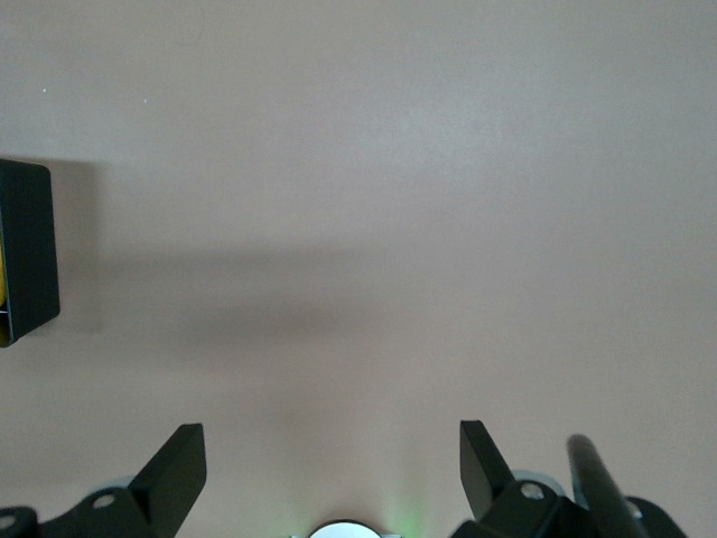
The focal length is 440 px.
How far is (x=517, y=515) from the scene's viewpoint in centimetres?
9.6

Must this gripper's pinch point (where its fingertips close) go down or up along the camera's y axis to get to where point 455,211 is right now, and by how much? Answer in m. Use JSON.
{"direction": "up", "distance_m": 0.143}

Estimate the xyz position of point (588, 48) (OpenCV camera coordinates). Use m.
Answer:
(0.298, -0.291, 0.563)

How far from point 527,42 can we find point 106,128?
1.907ft

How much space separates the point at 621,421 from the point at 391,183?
0.512 metres

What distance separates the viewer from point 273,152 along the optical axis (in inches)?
23.62

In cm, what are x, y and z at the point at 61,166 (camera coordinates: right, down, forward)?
(-42.6, -14.8, 61.0)

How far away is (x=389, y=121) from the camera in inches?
23.14

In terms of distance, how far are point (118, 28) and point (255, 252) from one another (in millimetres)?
347

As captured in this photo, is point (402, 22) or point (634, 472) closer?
point (402, 22)

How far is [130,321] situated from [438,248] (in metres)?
0.475

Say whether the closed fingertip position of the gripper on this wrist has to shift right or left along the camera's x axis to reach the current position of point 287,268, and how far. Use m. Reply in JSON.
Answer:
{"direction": "left", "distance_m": 0.097}

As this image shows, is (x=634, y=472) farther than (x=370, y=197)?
Yes

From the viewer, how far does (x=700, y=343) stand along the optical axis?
63.9 cm

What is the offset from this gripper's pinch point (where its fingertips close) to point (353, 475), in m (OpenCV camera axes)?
(-0.002, 0.273, 0.536)

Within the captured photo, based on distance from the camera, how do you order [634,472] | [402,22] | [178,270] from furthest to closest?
1. [634,472]
2. [178,270]
3. [402,22]

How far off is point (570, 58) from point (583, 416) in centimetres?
52.0

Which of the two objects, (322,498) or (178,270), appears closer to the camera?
(178,270)

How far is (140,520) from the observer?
0.093m

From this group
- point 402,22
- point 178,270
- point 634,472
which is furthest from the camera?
point 634,472

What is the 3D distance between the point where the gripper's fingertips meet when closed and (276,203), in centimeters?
48.8

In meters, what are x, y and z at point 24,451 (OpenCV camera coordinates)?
(-0.553, 0.296, 0.705)

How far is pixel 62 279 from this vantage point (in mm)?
642

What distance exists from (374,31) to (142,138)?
0.349 m

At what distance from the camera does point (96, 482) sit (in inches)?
28.14

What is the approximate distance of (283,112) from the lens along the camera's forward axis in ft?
1.932

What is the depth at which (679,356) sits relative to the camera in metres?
0.644
